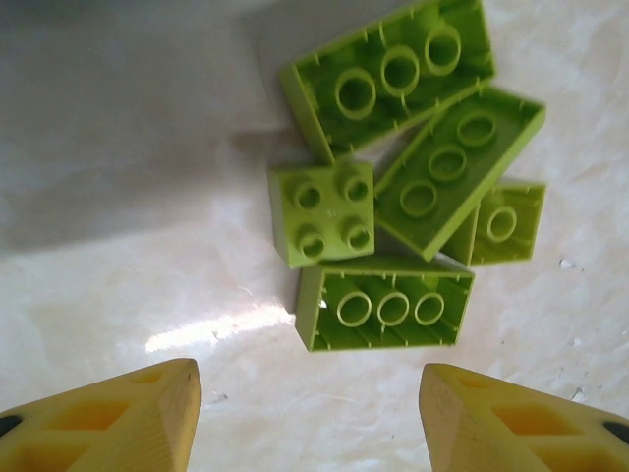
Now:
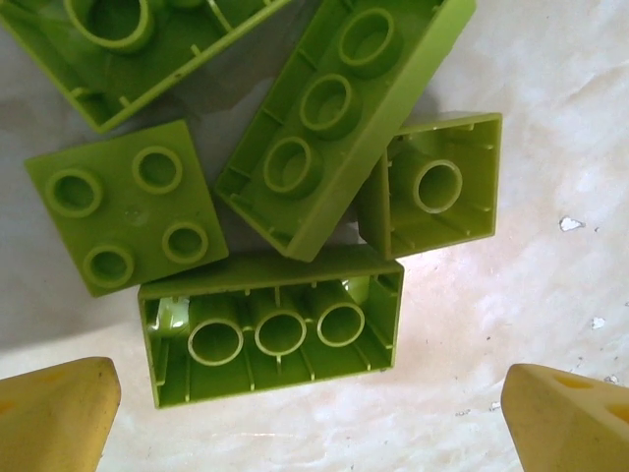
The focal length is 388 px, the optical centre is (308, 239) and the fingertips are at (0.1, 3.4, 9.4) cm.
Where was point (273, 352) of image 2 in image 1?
[386, 322]
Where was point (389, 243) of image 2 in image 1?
[470, 256]
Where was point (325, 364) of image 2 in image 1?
[413, 336]
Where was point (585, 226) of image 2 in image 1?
[575, 267]
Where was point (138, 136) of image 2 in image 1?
[350, 169]
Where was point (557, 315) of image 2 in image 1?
[550, 331]
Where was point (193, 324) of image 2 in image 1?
[342, 294]
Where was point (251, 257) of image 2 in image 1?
[382, 254]
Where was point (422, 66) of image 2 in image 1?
[514, 151]
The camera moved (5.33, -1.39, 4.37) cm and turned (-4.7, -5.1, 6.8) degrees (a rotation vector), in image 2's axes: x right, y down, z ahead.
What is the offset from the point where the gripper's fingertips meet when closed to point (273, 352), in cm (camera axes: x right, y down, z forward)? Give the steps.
Match in image 1: (386, 322)
Lens distortion: small
With the camera's turn undone = (386, 322) rotated by (4.7, 5.1, -6.8) degrees = (429, 279)
Disparity in x = 429 - 273 = 156 px
Pixels from centre = 429 - 308 = 121 px
Depth = (focal length × move right - pixels from centre × move ahead) / disparity = (388 × 5.33 - 121 × 4.37) / 156 = (2068.04 - 528.77) / 156 = 1539.27 / 156 = 9.9 cm
Right of the camera = (x - centre x) × depth / focal length = (273 - 308) × 9.9 / 388 = -0.9 cm
Down from the camera = (y - centre y) × depth / focal length = (352 - 239) × 9.9 / 388 = 2.9 cm
From the fingertips = (right, down, depth) - fingertips = (-0.9, 2.9, 9.9) - (0.1, 3.4, 9.4) = (-1.0, -0.5, 0.5) cm
Would the fingertips close on that exact spot? maybe
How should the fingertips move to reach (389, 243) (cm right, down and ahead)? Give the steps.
Match in image 1: (470, 256)
Lens distortion: small
With the camera's turn undone = (470, 256) rotated by (4.7, 5.1, -6.8) degrees = (512, 202)
Disparity in x = 512 - 389 = 123 px
Pixels from centre = 512 - 308 = 204 px
Depth = (focal length × move right - pixels from centre × move ahead) / disparity = (388 × 5.33 - 204 × 4.37) / 123 = (2068.04 - 891.48) / 123 = 1176.56 / 123 = 9.6 cm
Right of the camera = (x - centre x) × depth / focal length = (389 - 308) × 9.6 / 388 = 2.0 cm
Down from the camera = (y - centre y) × depth / focal length = (243 - 239) × 9.6 / 388 = 0.1 cm
From the fingertips = (right, down, depth) - fingertips = (2.0, 0.1, 9.6) - (0.1, 3.4, 9.4) = (1.9, -3.3, 0.2) cm
Would the fingertips close on that exact spot? no
